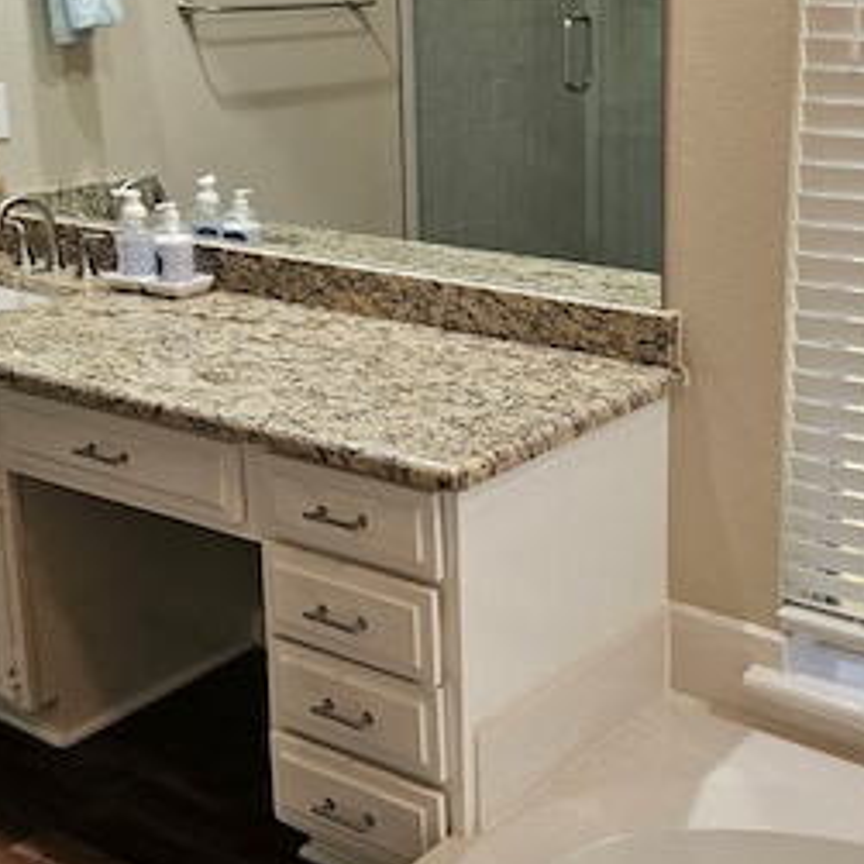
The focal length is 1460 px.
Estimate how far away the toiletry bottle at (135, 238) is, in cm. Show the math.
Opposite edges: (131, 186), (137, 279)
True size ≈ 18.2 cm
Size in pixels = √((137 − 131)² + (279 − 186)²) = 93 px
Distance from the camera = focal length × true size ÷ size in pixels = 1460 × 18.2 ÷ 93 = 285.7 cm
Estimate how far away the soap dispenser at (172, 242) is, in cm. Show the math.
Opposite edges: (170, 200), (178, 285)
True size ≈ 16.5 cm
Size in pixels = √((178 − 170)² + (285 − 200)²) = 85 px
Distance from the camera = focal length × true size ÷ size in pixels = 1460 × 16.5 ÷ 85 = 283.4 cm
